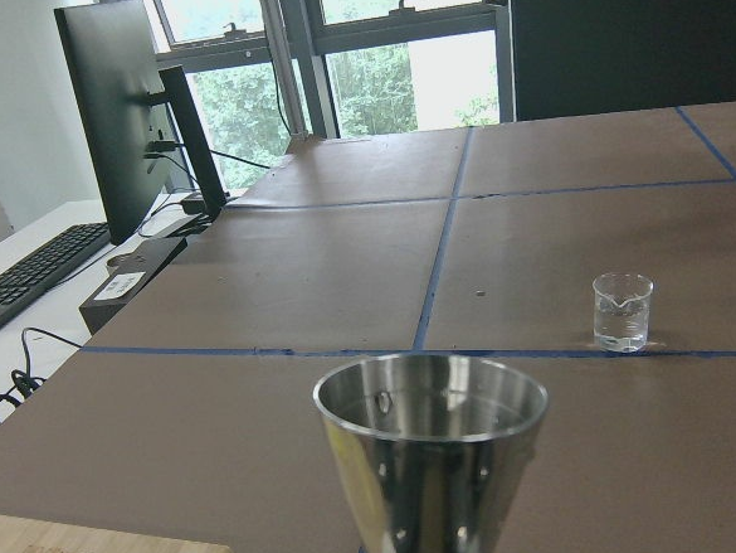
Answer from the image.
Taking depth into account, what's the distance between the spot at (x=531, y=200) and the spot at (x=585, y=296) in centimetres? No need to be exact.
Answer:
~28 cm
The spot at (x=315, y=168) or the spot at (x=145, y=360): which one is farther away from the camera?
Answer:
It's the spot at (x=315, y=168).
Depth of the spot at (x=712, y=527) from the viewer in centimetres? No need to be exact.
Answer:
The camera is 36 cm from the spot at (x=712, y=527).
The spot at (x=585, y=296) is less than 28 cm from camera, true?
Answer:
nope
